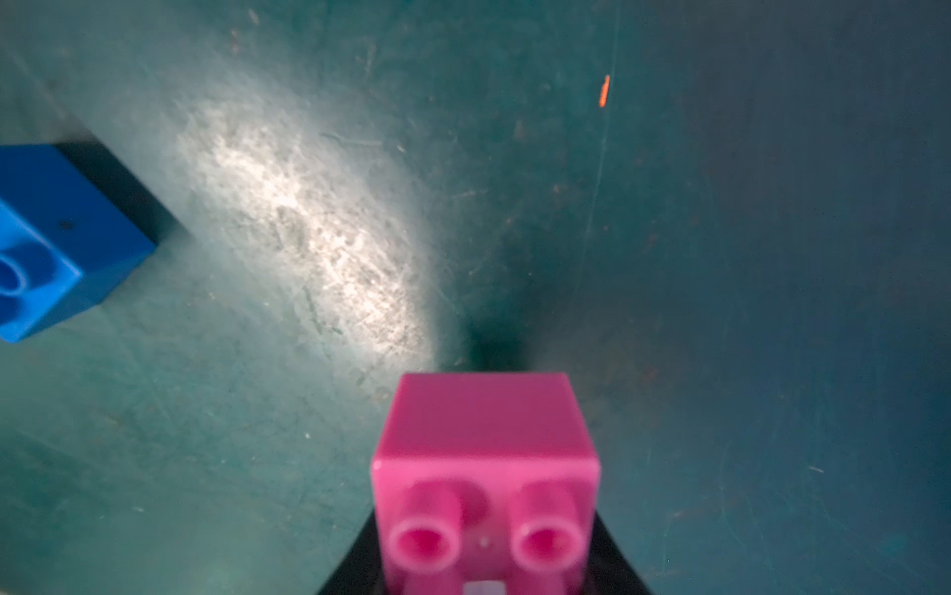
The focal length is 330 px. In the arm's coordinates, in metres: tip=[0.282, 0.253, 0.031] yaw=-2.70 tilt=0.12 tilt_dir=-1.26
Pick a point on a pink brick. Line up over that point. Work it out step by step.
Pink brick: pixel (487, 467)
Going straight down, the gripper lands at: (486, 422)
Gap right in the picture ≈ -0.003 m
Gap up in the picture ≈ 0.031 m (measured in the arm's xy plane; from this camera angle, the point appears below the landing spot)
Picture right, in the arm's axes = (cos(yaw), sin(yaw)) = (cos(-2.70), sin(-2.70)) = (-0.904, -0.427)
Picture up, in the arm's axes = (-sin(yaw), cos(yaw)) = (0.427, -0.904)
Move = gap right × picture right + gap up × picture up = -0.003 × (-0.904, -0.427) + 0.031 × (0.427, -0.904) = (0.016, -0.027) m
New position = tip + move = (0.282, 0.253) + (0.016, -0.027) = (0.298, 0.226) m
Length of the move = √(0.016² + (-0.027)²) = 0.031 m
Already lined up (within 0.02 m)? 0.031 ≥ 0.02, so no
